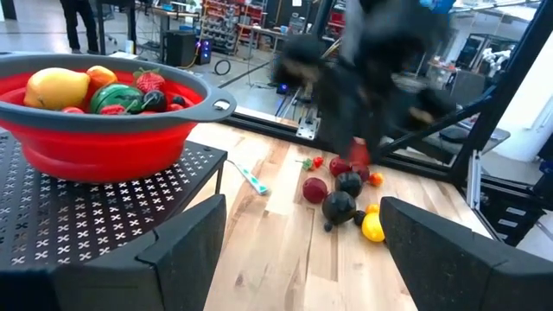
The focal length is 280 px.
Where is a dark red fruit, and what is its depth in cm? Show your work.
Pixel: (314, 188)
Opposite edges: (302, 190), (327, 190)
Size in pixels = 327 - 302 = 25 px
Physical size: about 4.6 cm
Depth = focal length * physical size / size in pixels = 280 * 4.6 / 25 = 51.5 cm
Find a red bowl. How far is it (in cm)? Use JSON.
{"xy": [85, 148], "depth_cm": 20.0}
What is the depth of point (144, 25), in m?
3.81
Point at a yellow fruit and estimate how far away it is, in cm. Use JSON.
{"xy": [58, 85], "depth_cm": 26.4}
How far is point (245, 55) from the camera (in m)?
4.32
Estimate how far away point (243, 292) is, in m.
0.34
